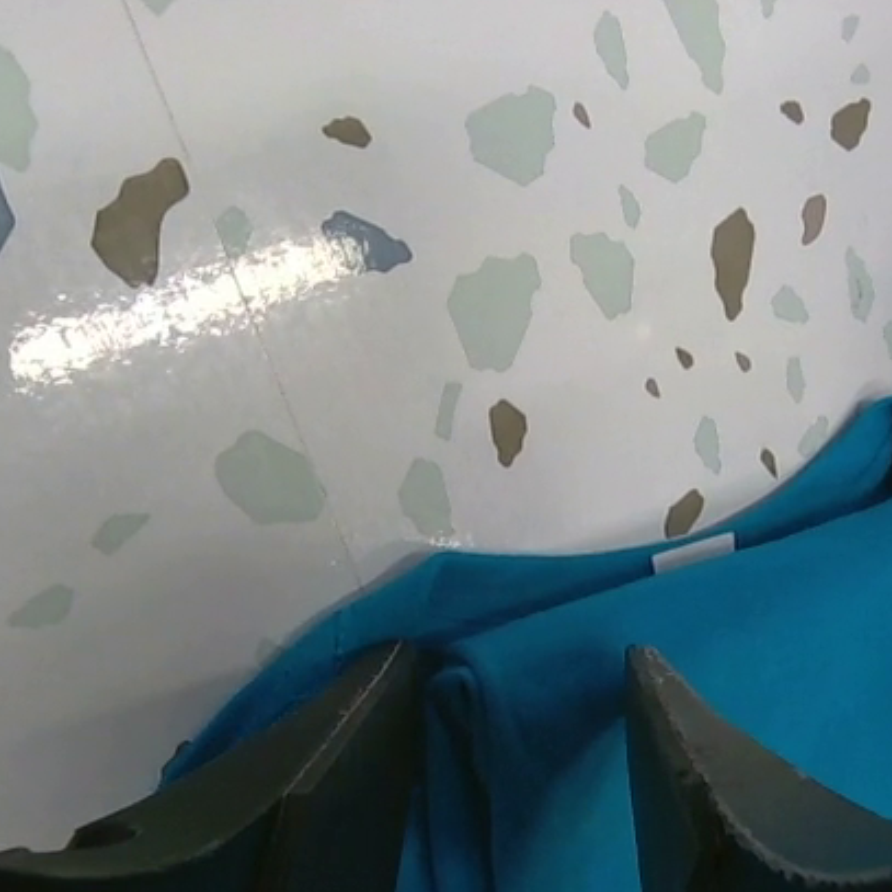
How far must I translate sideways so my jaws align with the cloth at 851,638 in centimetres?
Answer:
Roughly 7.5 centimeters right for the cloth at 851,638.
Tool tip moves 6 centimeters along its heading. Still short of the cloth at 851,638 afterwards? Reply YES or NO.
Answer:
NO
